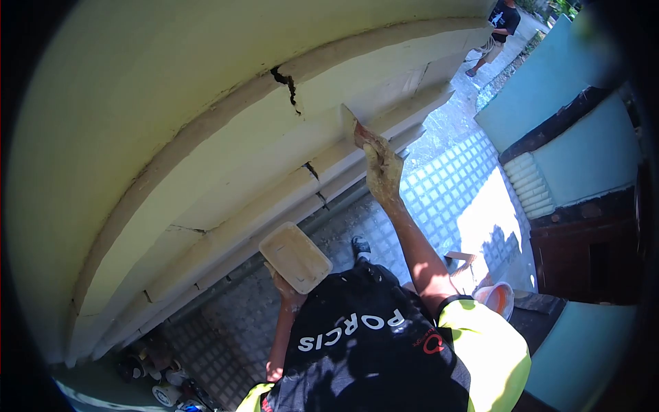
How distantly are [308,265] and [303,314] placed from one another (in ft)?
0.41

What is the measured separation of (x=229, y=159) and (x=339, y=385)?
30.7 centimetres

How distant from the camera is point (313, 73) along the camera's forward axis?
0.612ft

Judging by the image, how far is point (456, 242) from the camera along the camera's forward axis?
1.49m

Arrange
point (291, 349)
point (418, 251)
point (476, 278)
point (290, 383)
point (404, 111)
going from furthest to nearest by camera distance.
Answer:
point (476, 278) → point (404, 111) → point (418, 251) → point (291, 349) → point (290, 383)

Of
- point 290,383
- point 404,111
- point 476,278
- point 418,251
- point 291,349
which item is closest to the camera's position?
point 290,383

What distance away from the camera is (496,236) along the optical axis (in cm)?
147.6

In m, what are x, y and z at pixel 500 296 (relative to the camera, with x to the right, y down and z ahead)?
(1.018, 0.529, 0.854)

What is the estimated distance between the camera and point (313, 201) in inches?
29.67

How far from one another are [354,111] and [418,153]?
1447 mm

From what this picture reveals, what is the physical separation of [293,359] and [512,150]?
2216mm

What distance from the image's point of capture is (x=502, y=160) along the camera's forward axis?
154.6 centimetres

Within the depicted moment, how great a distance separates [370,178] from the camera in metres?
0.37

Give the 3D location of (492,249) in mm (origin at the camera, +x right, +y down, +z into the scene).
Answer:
(1471, 379, 1455)

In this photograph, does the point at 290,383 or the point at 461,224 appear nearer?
the point at 290,383

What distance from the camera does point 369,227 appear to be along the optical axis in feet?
5.04

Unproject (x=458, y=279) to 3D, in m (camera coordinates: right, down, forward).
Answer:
(0.745, 0.419, 1.002)

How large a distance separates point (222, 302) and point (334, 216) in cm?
111.2

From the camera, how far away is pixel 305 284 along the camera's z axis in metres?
0.51

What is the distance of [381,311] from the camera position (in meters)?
0.35

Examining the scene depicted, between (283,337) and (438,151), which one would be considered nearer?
(283,337)

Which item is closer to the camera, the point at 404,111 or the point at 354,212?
the point at 404,111

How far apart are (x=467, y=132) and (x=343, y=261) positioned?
1.66 m
